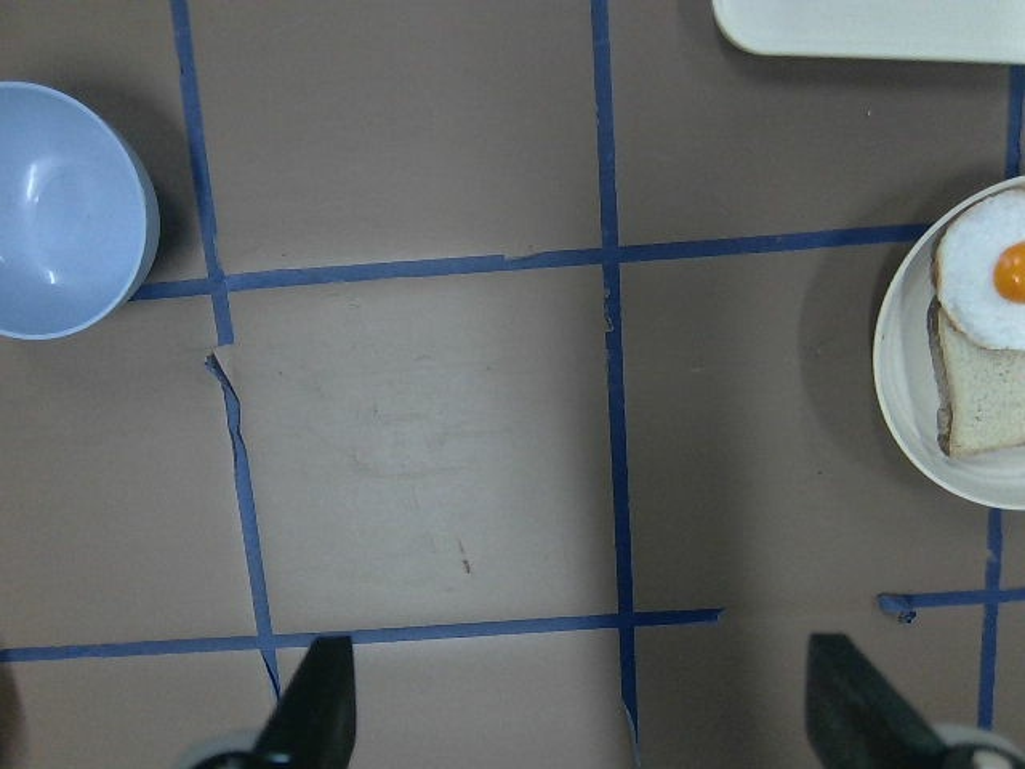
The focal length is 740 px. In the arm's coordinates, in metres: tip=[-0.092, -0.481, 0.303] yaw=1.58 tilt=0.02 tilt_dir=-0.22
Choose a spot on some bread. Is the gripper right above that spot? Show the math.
Bread: at (980, 417)
Going straight down, the gripper lands at: (542, 412)
Gap right in the picture ≈ 0.263 m
Gap up in the picture ≈ -0.003 m
Picture right, in the arm's axes = (cos(yaw), sin(yaw)) = (cos(1.58), sin(1.58)) = (-0.009, 1.000)
Picture up, in the arm's axes = (-sin(yaw), cos(yaw)) = (-1.000, -0.009)
Move = gap right · picture right + gap up · picture up = 0.263 · (-0.009, 1.000) + (-0.003) · (-1.000, -0.009) = (0.001, 0.263) m
New position = tip + move = (-0.092, -0.481) + (0.001, 0.263) = (-0.091, -0.218) m
Length of the move = √(0.001² + 0.263²) = 0.263 m
Lined up (within 0.02 m)? 0.263 ≥ 0.02, so no
